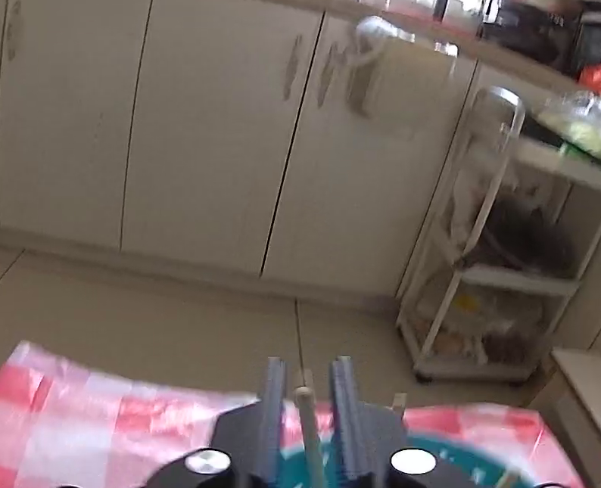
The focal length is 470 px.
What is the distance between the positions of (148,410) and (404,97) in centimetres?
77.8

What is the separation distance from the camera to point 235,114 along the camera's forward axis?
1007 millimetres

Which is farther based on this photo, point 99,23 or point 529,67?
point 529,67

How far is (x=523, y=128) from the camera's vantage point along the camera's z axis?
0.895m

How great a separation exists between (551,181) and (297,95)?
26.77 inches

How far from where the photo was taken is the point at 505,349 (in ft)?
3.570

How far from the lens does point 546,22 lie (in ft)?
3.939

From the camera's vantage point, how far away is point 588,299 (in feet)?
3.204

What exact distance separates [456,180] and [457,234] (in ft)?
0.446

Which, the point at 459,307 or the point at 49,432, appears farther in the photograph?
the point at 459,307

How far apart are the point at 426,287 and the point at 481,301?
0.488 feet

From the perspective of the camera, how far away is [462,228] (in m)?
1.023

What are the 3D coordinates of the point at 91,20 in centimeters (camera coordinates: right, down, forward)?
(-46.3, -49.8, 87.4)

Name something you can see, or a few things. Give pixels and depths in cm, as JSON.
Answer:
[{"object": "white shelf cart", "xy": [508, 247], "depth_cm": 99.5}]

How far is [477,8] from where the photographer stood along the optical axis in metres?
1.417

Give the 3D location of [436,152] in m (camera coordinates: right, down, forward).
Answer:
(0.324, -0.220, 1.068)

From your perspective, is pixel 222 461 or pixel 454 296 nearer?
pixel 222 461

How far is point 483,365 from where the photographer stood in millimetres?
1062
